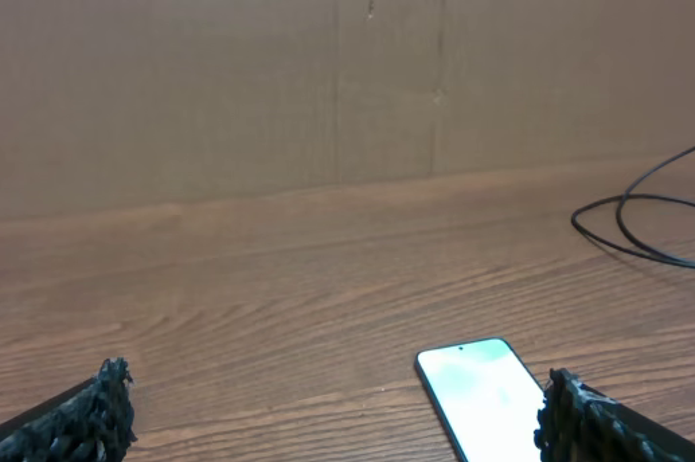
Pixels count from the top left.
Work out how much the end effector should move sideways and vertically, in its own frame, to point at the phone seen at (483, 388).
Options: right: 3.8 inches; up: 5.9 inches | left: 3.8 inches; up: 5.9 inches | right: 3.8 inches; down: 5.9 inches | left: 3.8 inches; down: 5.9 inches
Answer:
right: 3.8 inches; down: 5.9 inches
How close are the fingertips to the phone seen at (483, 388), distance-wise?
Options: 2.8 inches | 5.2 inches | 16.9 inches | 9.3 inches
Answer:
9.3 inches
